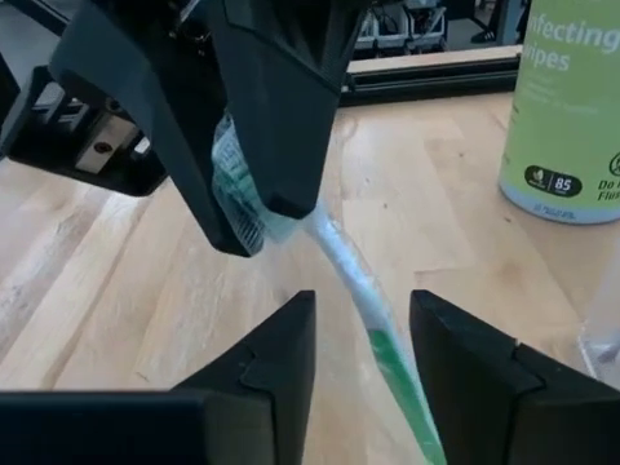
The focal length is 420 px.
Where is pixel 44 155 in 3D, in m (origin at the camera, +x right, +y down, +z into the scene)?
(-0.096, -0.028, 0.153)

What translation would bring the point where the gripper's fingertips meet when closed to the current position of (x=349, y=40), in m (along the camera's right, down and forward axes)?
(-0.003, -0.071, 0.004)

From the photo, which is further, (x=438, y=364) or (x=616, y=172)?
(x=616, y=172)

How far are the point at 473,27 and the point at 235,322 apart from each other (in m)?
3.349

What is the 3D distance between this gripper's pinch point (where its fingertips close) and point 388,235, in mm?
231

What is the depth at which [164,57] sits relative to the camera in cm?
11.4

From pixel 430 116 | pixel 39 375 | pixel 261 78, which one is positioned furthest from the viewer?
pixel 430 116

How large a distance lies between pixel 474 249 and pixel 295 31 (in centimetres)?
25.4

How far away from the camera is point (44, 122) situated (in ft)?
0.479

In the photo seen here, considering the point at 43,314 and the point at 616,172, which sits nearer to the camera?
the point at 616,172

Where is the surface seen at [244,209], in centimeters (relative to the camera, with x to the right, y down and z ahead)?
(-1.4, -0.5, 9.0)

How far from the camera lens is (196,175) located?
9.1 centimetres

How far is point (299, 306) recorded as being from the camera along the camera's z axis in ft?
0.305

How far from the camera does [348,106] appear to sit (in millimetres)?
541

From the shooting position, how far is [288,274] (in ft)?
1.026

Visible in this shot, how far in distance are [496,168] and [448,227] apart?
0.345 feet

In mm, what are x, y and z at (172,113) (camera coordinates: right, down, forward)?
(-32, -28, 99)

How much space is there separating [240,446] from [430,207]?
335mm

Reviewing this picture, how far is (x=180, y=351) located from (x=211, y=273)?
0.072 meters

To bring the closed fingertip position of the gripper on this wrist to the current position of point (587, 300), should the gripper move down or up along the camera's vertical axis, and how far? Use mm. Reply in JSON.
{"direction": "down", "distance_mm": 25}

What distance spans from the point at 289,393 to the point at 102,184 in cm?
13.8

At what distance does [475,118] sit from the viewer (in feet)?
1.567

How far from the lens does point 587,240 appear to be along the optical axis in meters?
0.302

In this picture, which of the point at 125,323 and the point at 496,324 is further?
the point at 125,323

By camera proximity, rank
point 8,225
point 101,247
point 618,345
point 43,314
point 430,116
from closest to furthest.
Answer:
point 618,345, point 43,314, point 101,247, point 8,225, point 430,116

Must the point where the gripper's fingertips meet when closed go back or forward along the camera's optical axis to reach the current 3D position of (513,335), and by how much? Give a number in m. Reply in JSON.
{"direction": "forward", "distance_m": 0.140}

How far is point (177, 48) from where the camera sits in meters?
0.123
